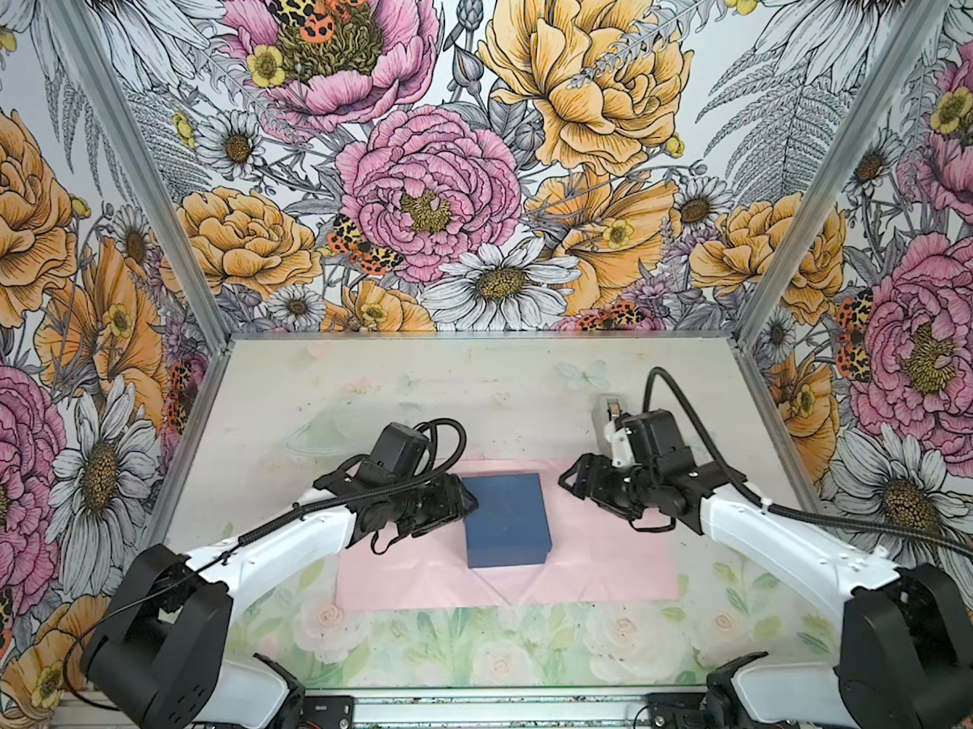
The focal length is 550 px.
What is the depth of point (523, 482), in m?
0.919
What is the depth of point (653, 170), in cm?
99.8
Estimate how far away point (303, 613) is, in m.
0.849
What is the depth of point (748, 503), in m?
0.578
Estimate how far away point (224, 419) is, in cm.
111.4
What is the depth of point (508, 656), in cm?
81.1
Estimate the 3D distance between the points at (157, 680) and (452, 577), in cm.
52.1
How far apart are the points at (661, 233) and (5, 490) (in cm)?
113.4
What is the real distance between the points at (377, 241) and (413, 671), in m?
0.772
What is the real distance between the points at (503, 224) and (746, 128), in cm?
44.3
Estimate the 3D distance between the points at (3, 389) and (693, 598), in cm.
100.5
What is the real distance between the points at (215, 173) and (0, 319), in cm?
45.0
